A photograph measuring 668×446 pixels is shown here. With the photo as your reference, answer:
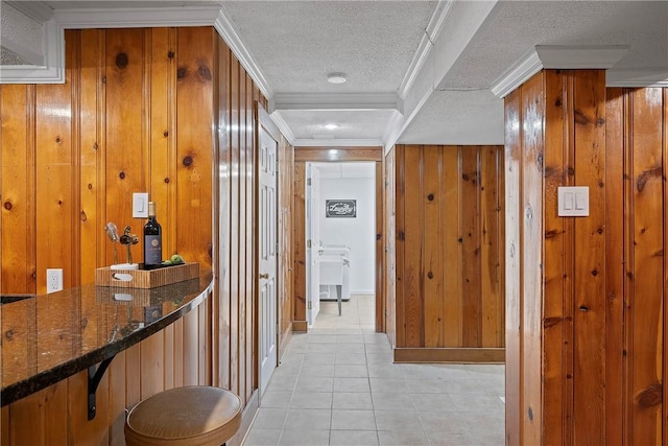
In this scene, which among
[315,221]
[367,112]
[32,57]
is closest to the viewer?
[32,57]

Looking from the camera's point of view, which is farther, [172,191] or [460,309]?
[460,309]

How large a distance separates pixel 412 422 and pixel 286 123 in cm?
277

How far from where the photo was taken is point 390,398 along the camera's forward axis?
3.23 metres

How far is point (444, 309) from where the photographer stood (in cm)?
409

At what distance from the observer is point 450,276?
409 centimetres

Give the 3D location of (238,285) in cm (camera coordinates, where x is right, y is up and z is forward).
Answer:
(-57, -37, 254)

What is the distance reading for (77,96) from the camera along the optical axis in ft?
6.79

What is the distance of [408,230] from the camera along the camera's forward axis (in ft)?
13.5

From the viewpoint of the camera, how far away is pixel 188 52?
201cm

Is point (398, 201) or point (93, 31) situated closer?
point (93, 31)

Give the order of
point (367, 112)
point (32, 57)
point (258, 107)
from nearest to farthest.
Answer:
point (32, 57), point (258, 107), point (367, 112)

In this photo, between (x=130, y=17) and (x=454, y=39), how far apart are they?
4.87 feet

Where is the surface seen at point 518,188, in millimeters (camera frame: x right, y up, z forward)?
(900, 168, 2082)

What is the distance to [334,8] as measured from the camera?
197 cm

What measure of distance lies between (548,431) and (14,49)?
284 cm

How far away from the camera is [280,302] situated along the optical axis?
4.14m

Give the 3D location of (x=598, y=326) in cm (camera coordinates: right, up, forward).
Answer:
(113, -44, 182)

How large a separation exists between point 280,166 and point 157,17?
7.14 feet

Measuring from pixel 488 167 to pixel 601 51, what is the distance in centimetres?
236

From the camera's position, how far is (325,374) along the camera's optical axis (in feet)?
12.3

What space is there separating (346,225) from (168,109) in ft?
20.6
